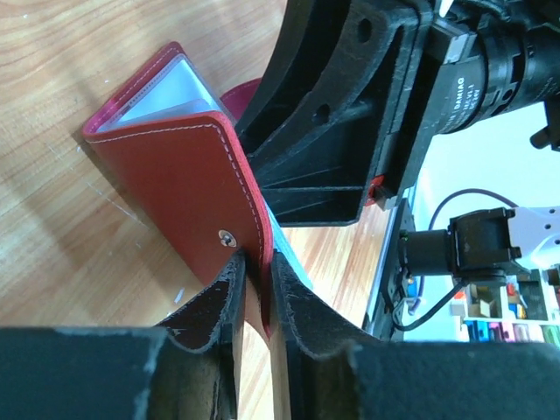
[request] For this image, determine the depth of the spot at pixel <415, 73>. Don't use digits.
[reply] fourteen centimetres
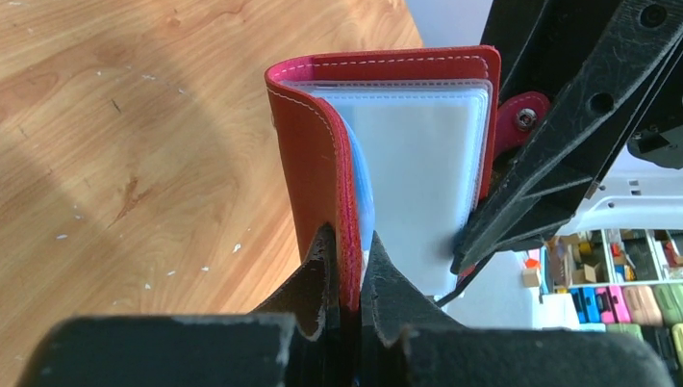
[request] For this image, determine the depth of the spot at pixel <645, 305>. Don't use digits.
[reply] three hundred fifty-seven centimetres
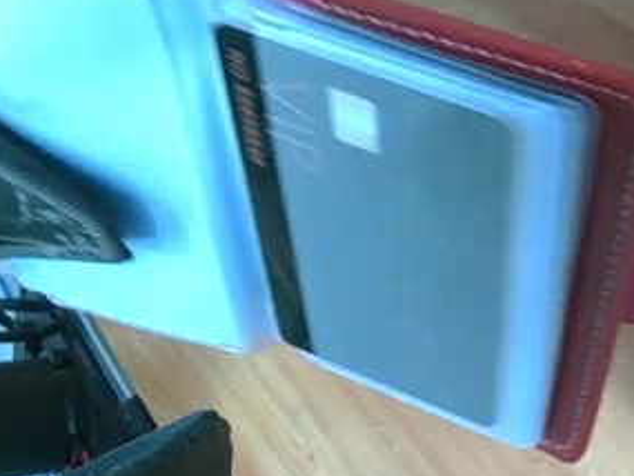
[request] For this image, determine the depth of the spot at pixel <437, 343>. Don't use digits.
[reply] nineteen centimetres
